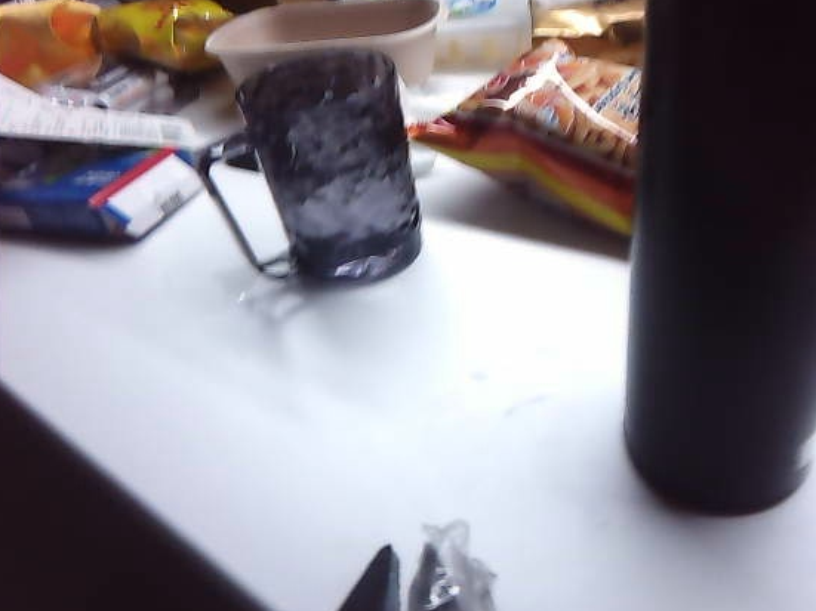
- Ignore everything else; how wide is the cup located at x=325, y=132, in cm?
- It measures about 9.5 cm.
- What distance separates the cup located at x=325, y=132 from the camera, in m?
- The cup located at x=325, y=132 sits about 0.298 m away.
